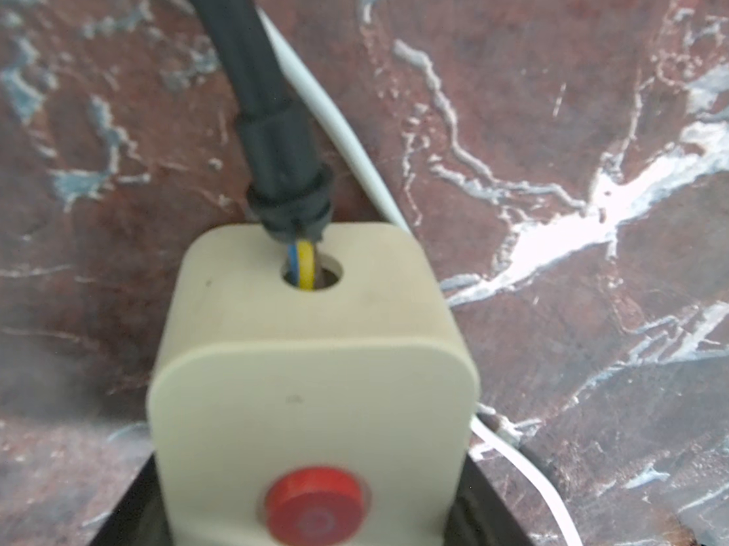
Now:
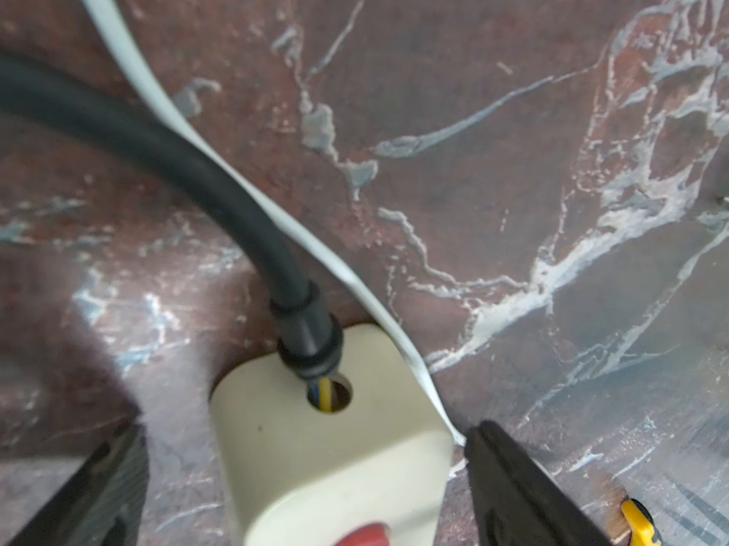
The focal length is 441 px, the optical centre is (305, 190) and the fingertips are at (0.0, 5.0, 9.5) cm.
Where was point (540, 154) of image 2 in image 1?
[611, 11]
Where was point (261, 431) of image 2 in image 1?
[208, 285]
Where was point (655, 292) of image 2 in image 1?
out of view
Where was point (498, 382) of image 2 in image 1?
[541, 338]
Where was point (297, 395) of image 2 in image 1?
[270, 266]
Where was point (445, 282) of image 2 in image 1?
[478, 175]
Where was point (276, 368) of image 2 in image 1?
[256, 236]
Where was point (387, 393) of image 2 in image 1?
[388, 290]
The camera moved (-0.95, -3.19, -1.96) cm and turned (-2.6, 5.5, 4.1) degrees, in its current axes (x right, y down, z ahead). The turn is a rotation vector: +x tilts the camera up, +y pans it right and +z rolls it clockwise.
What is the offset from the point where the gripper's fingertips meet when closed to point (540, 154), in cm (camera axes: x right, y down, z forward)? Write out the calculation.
Same point in image 1: (611, 11)
Lens distortion: small
Corrected for the turn = (611, 11) rotated by (2.6, -5.5, -4.1) degrees = (544, -21)
Shift in y = -21 - 154 = -175 px
Pixels from centre = -21 - 190 = -211 px
Depth = (focal length * move down - pixels from centre * move ahead) / shift = (441 * (-3.19) - (-211) * (-1.96)) / (-175) = (-1406.79 - 413.56) / (-175) = -1820.35 / (-175) = 10.4 cm
Right of the camera = (x - centre x) * depth / focal length = (540 - 305) * 10.4 / 441 = 5.5 cm
Down from the camera = (y - centre y) * depth / focal length = (154 - 190) * 10.4 / 441 = -0.8 cm
From the fingertips = (right, down, depth) - fingertips = (5.5, -0.8, 10.4) - (0.0, 5.0, 9.5) = (5.5, -5.8, 0.9) cm
Between the fingers? no
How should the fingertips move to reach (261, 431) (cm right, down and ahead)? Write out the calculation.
Same point in image 1: (208, 285)
Lens distortion: small
Corrected for the turn = (208, 285) rotated by (2.6, -5.5, -4.1) degrees = (170, 275)
Shift in y = 275 - 431 = -156 px
Pixels from centre = 275 - 190 = 85 px
Depth = (focal length * move down - pixels from centre * move ahead) / shift = (441 * (-3.19) - 85 * (-1.96)) / (-156) = (-1406.79 - (-166.6)) / (-156) = -1240.19 / (-156) = 7.9 cm
Right of the camera ~ -0.8 cm
Down from the camera ~ 4.1 cm
From the fingertips = (right, down, depth) - fingertips = (-0.8, 4.1, 7.9) - (0.0, 5.0, 9.5) = (-0.8, -0.9, -1.6) cm
Between the fingers? maybe
